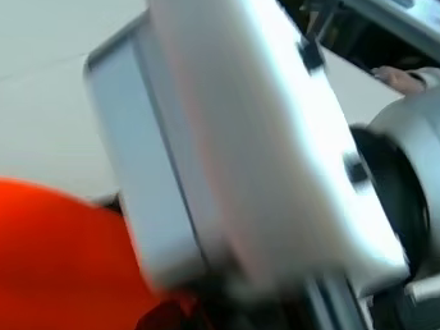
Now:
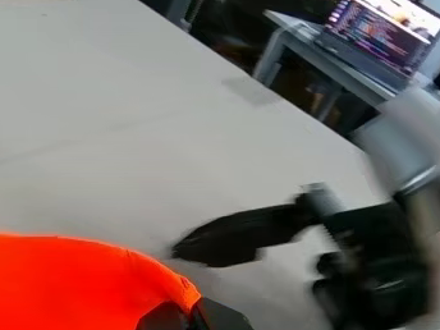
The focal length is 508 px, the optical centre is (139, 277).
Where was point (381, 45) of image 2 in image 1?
out of view
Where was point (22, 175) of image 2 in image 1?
out of view
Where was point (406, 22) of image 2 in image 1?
out of view
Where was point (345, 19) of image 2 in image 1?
out of view
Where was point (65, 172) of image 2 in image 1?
out of view
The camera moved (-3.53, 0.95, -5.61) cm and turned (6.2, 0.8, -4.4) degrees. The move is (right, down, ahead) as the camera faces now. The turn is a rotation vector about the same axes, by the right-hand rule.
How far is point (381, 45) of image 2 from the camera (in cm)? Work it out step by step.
In image 1: out of view, so can't triangulate
Depth by eye ≈ 140.5 cm
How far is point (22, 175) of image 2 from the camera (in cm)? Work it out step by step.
In image 1: out of view, so can't triangulate
Depth by eye ≈ 28.9 cm
